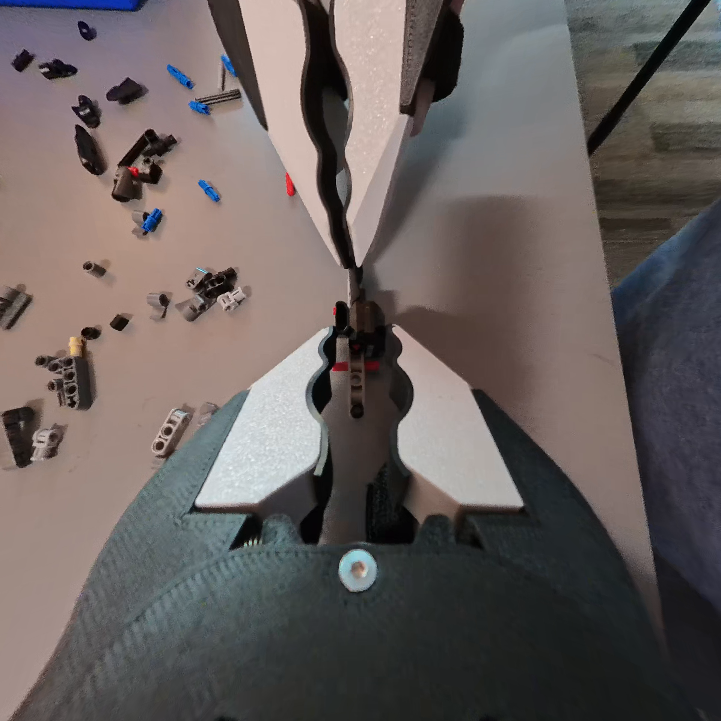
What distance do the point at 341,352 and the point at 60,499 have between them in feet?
0.54

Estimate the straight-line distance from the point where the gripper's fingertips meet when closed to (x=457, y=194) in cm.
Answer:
11.1

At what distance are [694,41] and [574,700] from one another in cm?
270.8

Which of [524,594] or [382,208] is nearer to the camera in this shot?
[524,594]

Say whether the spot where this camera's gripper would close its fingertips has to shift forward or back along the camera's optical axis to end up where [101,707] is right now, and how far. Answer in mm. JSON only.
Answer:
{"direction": "back", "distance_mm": 115}

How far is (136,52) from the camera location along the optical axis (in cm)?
22.8

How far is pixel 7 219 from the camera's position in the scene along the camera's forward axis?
0.20m

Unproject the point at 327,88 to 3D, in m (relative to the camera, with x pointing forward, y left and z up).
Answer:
(0.137, 0.015, 0.123)

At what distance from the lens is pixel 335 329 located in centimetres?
13.8

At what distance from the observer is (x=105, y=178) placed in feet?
0.67

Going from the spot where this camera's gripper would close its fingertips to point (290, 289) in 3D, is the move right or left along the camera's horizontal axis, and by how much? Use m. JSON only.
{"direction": "left", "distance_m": 0.042}

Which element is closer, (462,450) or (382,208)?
(462,450)

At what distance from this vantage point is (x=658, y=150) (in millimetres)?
1361

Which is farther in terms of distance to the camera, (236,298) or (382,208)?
(236,298)

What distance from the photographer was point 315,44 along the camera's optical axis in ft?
0.36

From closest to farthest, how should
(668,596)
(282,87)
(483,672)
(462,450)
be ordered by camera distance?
(483,672) → (462,450) → (282,87) → (668,596)

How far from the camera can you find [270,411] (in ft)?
0.28

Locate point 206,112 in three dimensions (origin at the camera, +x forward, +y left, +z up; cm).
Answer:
(20.9, 10.6, 17.1)

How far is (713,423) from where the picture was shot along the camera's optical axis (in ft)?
0.40

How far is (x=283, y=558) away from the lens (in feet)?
0.17

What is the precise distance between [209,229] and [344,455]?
0.530ft

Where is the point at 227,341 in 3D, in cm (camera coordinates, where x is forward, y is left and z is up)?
(17.3, 7.6, 1.1)

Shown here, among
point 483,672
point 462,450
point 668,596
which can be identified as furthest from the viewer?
point 668,596

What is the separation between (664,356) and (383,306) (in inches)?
5.57

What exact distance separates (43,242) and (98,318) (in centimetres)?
7.1

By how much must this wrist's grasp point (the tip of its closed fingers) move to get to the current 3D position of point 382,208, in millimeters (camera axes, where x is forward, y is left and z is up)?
(-17, -10, 52)

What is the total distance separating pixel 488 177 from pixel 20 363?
0.989 ft
